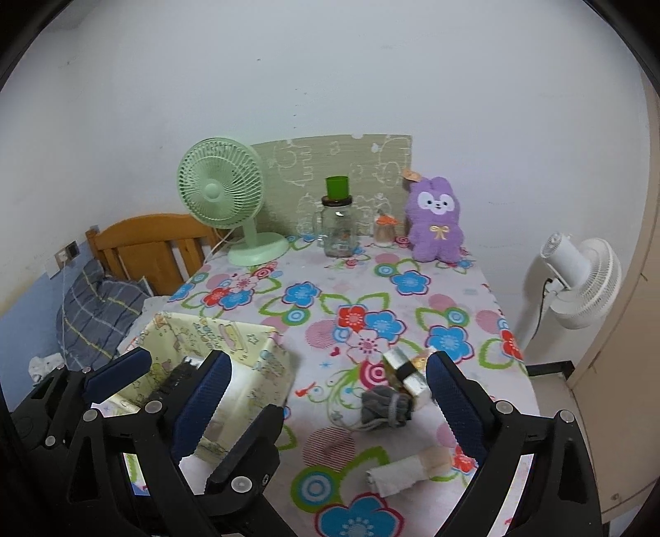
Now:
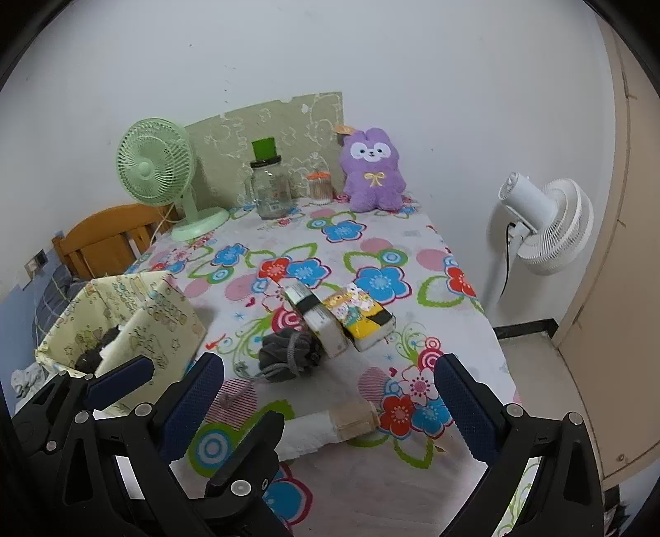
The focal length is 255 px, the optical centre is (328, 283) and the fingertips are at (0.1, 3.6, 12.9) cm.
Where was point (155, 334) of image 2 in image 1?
[264, 391]
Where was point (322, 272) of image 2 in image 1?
[398, 327]
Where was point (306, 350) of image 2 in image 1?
[405, 409]
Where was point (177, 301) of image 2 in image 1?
[280, 357]
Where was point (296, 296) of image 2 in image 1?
[395, 362]
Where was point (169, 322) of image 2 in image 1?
[274, 377]
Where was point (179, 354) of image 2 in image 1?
[277, 404]
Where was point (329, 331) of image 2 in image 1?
[424, 394]
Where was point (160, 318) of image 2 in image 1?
[269, 376]
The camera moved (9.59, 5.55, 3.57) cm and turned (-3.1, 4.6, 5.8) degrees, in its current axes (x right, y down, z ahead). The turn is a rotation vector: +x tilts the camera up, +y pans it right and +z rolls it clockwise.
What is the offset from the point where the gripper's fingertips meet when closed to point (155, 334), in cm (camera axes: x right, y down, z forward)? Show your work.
Match in image 1: (264, 391)
Lens distortion: too large to triangulate
Depth ≈ 20.3 cm
Right of the camera ≈ -16.9 cm
Down from the camera ≈ 5.0 cm
Offset = (right, down, depth) − fingertips = (-16.9, 5.0, 20.3) − (0.1, 3.6, 12.9) = (-17.0, 1.4, 7.4) cm
Between the fingers? no
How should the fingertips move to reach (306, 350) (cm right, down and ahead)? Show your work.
Match in image 1: (405, 409)
Lens distortion: too large to triangulate
Depth ≈ 21.9 cm
Right of the camera = (x − centre x) × depth ÷ focal length = (306 − 328) × 21.9 ÷ 255 = -1.9 cm
Down from the camera = (y − centre y) × depth ÷ focal length = (350 − 283) × 21.9 ÷ 255 = 5.8 cm
Offset = (right, down, depth) − fingertips = (-1.9, 5.8, 21.9) − (0.1, 3.6, 12.9) = (-2.0, 2.2, 9.0) cm
Between the fingers? no
